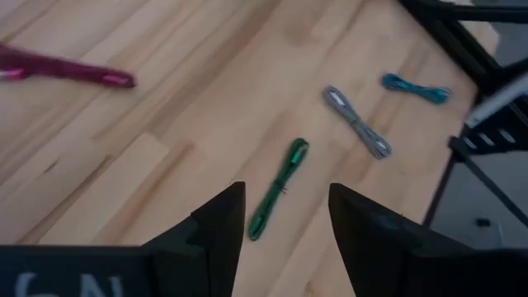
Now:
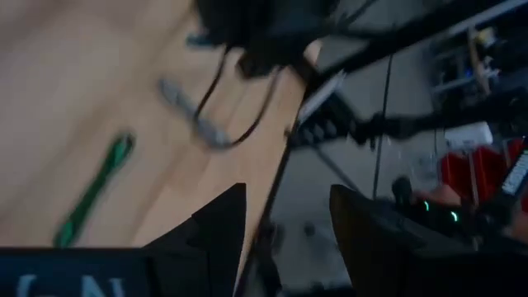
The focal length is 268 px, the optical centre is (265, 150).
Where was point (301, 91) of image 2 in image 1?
[471, 95]
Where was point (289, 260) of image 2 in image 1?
hidden
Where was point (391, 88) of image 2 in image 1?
out of view
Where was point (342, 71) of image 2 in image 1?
out of view
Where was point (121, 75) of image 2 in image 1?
[296, 88]
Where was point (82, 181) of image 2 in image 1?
[267, 183]
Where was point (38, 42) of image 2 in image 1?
[240, 65]
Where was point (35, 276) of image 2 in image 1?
on the gripper
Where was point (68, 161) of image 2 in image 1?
[258, 165]
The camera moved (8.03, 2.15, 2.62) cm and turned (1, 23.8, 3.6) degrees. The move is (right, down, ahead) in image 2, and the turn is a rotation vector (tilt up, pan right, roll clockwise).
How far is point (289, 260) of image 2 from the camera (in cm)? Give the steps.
Match in image 1: hidden, so can't triangulate
Depth ~ 181.8 cm
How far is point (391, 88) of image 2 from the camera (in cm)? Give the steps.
Match in image 1: out of view, so can't triangulate
Depth ~ 364.8 cm
